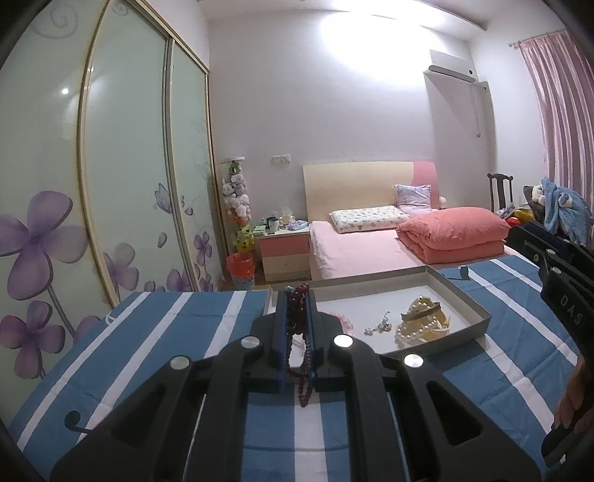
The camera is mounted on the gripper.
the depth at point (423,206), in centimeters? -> 203.2 centimeters
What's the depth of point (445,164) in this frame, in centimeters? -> 212.6 centimeters
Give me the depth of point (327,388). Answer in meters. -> 0.065 meters
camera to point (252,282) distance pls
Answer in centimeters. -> 201.0 centimeters
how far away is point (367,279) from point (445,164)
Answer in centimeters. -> 251.2 centimeters
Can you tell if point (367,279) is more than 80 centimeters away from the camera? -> no
